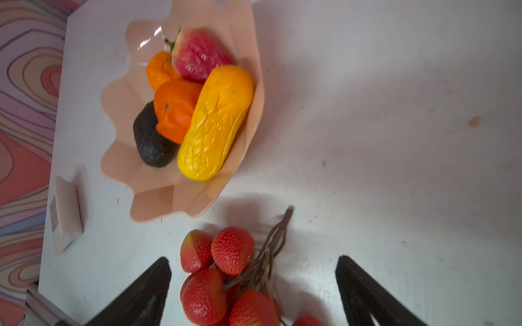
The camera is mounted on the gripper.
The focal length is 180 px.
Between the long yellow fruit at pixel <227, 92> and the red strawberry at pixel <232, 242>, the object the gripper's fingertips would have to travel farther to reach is the long yellow fruit.
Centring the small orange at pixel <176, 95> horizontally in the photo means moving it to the right.
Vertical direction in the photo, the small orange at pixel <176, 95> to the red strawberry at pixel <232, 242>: down.
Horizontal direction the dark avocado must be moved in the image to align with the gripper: right.
